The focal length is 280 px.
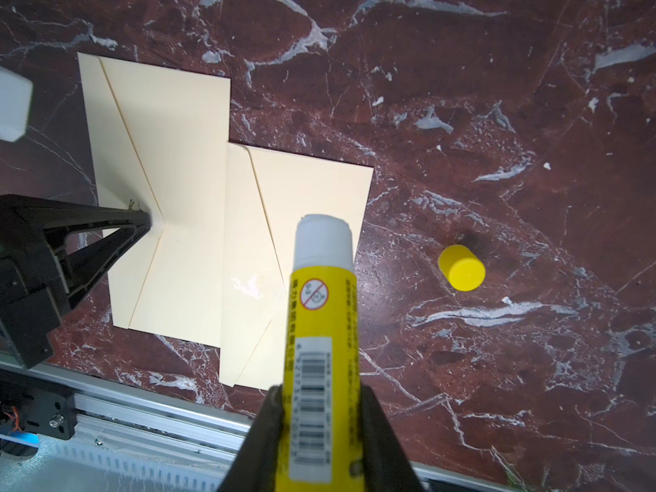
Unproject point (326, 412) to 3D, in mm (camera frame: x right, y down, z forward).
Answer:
(0, 42, 76)

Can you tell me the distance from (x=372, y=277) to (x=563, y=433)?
0.797ft

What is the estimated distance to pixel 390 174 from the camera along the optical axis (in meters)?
0.20

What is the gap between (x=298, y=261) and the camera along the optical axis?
97 millimetres

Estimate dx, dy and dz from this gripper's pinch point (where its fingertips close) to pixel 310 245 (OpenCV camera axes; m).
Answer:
(-0.003, -0.050, 0.001)

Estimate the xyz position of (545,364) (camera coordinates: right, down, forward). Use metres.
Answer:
(0.192, 0.098, 0.254)

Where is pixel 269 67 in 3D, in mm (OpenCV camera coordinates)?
(-40, -114, 186)

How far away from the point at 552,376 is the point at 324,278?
281 millimetres

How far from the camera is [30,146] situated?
21.4 cm

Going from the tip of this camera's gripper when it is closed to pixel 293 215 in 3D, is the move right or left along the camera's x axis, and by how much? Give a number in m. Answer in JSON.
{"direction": "left", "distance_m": 0.025}

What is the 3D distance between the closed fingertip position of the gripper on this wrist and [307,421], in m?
0.02

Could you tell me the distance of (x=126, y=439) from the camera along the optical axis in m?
0.32

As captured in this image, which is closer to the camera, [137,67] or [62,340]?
[137,67]

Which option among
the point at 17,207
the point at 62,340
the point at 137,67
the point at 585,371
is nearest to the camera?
the point at 17,207

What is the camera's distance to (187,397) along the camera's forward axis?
0.30 meters

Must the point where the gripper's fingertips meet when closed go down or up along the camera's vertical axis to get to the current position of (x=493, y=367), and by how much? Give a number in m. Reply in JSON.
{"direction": "down", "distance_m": 0.053}

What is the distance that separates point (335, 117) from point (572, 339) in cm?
26.2

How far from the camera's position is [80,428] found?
0.32 meters

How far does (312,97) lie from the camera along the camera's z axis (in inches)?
7.51

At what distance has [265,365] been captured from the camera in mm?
273

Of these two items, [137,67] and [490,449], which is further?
[490,449]

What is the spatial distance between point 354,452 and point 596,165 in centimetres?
24.0

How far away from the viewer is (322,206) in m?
0.22

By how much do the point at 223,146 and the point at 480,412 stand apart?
0.33 m

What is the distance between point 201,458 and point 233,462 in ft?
1.14

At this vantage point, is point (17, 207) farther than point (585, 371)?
No

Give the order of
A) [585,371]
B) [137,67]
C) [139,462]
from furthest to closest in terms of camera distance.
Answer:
[139,462] → [585,371] → [137,67]
